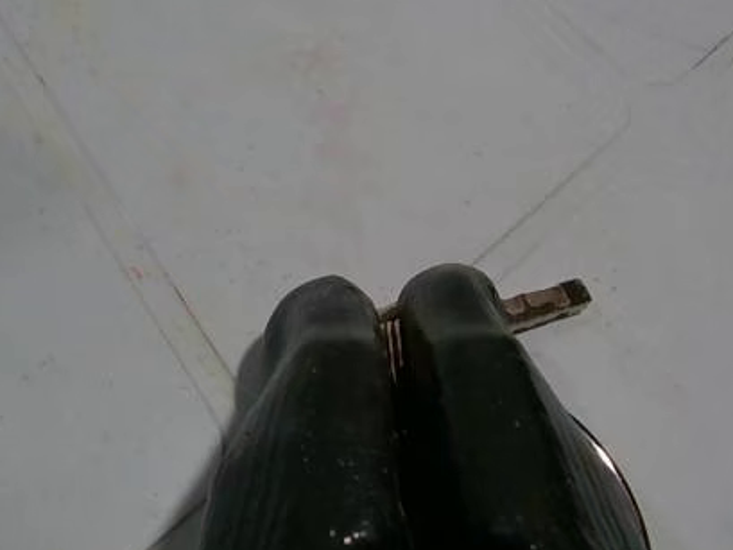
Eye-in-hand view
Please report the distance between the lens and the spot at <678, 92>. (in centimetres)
15.4 centimetres
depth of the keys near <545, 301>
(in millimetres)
117 millimetres
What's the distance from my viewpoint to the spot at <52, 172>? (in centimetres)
11.3 centimetres
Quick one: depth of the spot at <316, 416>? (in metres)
0.064 metres
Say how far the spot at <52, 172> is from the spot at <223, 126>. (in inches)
1.1 inches
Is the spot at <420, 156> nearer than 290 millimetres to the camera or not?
yes
